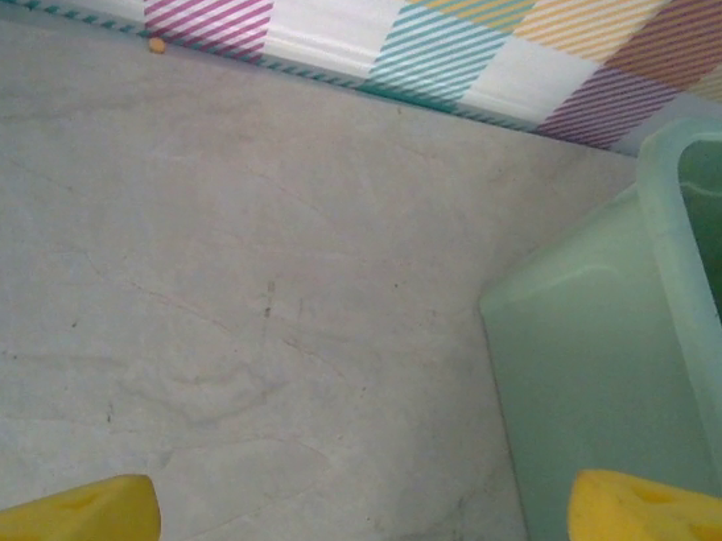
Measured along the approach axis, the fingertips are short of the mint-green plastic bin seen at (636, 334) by 155 mm.
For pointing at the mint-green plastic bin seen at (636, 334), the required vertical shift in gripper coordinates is down.
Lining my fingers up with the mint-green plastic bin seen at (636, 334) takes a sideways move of 138 mm right.
